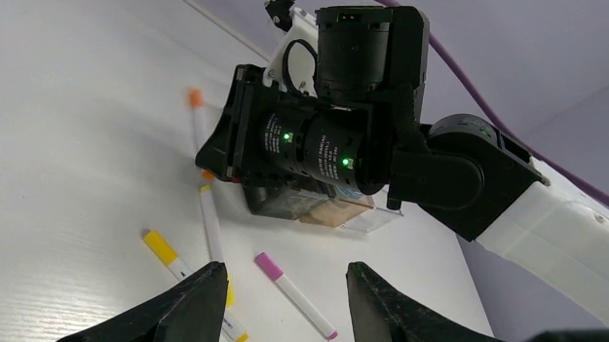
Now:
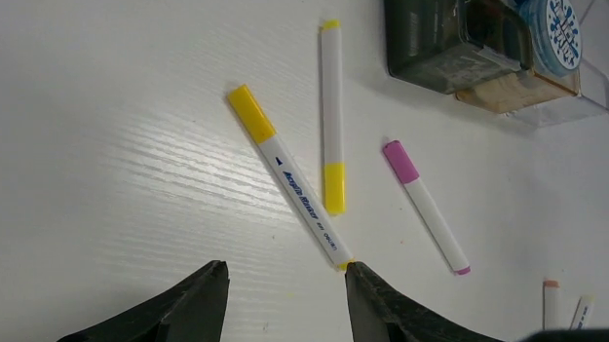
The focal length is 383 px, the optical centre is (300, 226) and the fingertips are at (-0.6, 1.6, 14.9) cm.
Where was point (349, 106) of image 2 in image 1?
[227, 235]
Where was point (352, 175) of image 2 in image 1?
[236, 279]
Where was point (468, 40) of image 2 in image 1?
[290, 188]
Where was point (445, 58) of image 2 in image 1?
[282, 199]
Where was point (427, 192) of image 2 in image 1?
[291, 283]
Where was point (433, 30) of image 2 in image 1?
[271, 185]
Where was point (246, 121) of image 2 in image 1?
[157, 252]
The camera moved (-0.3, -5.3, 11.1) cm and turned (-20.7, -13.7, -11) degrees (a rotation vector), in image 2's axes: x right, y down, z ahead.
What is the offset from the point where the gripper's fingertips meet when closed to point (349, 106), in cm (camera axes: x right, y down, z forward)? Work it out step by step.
Same point in image 1: (227, 235)
Lens distortion: small
Corrected for the turn = (227, 235) rotated by (20.7, 13.7, 11) degrees = (332, 87)
Shift in y = 87 - 106 = -19 px
Pixels from centre = 87 - 226 = -139 px
Depth = (focal length * move down - pixels from centre * move ahead) / shift = (383 * (-5.3) - (-139) * 11.1) / (-19) = (-2029.9 - (-1542.9)) / (-19) = -487 / (-19) = 25.6 cm
Right of the camera = (x - centre x) * depth / focal length = (349 - 300) * 25.6 / 383 = 3.3 cm
Down from the camera = (y - centre y) * depth / focal length = (106 - 226) * 25.6 / 383 = -8.0 cm
From the fingertips = (right, down, depth) - fingertips = (3.3, -8.0, 25.6) - (-0.6, 1.6, 14.9) = (3.9, -9.6, 10.7) cm
Between the fingers? no
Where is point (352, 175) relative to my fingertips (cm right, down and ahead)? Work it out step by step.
Same point in image 1: (236, 279)
Lens distortion: small
Corrected for the turn = (236, 279) rotated by (20.7, 13.7, 11) degrees = (333, 135)
Shift in y = 135 - 175 = -40 px
Pixels from centre = 135 - 226 = -91 px
Depth = (focal length * move down - pixels from centre * move ahead) / shift = (383 * (-5.3) - (-91) * 11.1) / (-40) = (-2029.9 - (-1010.1)) / (-40) = -1019.8 / (-40) = 25.5 cm
Right of the camera = (x - centre x) * depth / focal length = (352 - 300) * 25.5 / 383 = 3.5 cm
Down from the camera = (y - centre y) * depth / focal length = (175 - 226) * 25.5 / 383 = -3.4 cm
From the fingertips = (right, down, depth) - fingertips = (3.5, -3.4, 25.5) - (-0.6, 1.6, 14.9) = (4.1, -5.0, 10.6) cm
Between the fingers? no
